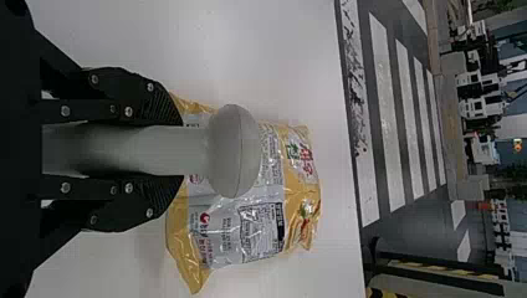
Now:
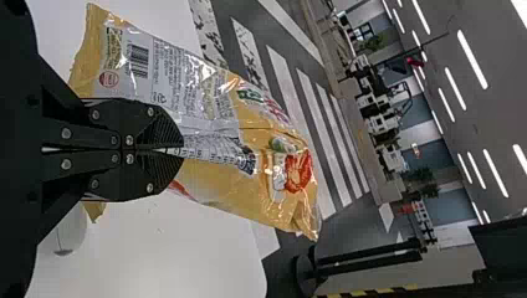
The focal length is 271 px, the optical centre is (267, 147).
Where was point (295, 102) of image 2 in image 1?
[387, 81]
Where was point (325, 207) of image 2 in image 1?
[395, 198]
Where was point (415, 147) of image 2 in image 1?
[518, 141]
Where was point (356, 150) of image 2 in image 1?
[441, 137]
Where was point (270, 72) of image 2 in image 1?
[367, 46]
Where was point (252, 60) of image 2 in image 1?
[352, 32]
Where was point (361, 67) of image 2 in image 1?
[473, 37]
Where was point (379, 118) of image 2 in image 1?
[480, 102]
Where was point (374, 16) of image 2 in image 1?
out of view
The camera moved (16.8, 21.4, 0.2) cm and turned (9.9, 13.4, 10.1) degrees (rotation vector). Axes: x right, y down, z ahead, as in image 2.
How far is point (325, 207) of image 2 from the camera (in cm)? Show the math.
In image 1: (395, 198)
Lens distortion: small
Without the rotation = (395, 198) rotated by (-9.9, -13.4, -10.1) degrees = (338, 225)
Disparity in y = 225 - 207 = 18 px
Pixels from centre = 225 - 147 = 78 px
Depth = (focal length * move down - pixels from centre * move ahead) / disparity = (271 * 21.4 - 78 * 0.2) / 18 = (5799.4 - 15.6) / 18 = 5783.8 / 18 = 321.3 cm
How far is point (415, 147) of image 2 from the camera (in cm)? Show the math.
In image 1: (518, 141)
Lens distortion: small
Without the rotation = (518, 141) rotated by (-9.9, -13.4, -10.1) degrees = (419, 153)
Disparity in y = 153 - 147 = 6 px, too small to triangulate
Depth by eye: about 1293.7 cm
